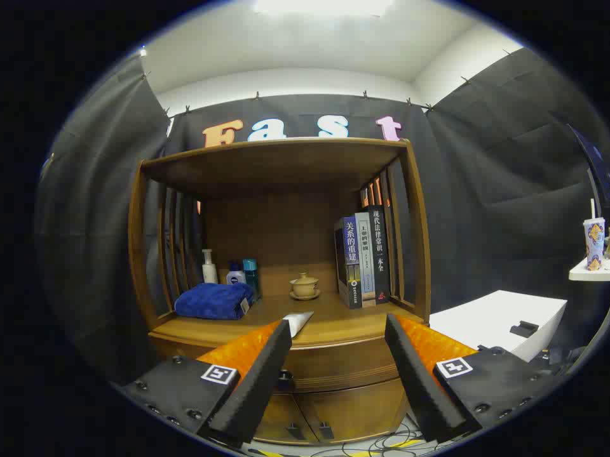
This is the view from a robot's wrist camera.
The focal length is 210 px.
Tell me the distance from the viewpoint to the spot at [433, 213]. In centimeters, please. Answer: 95
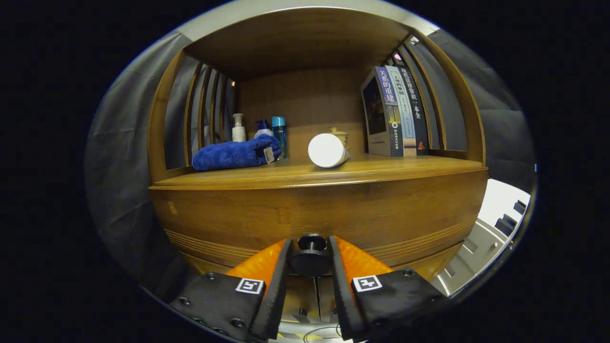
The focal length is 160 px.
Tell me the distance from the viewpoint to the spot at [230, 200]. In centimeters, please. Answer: 16
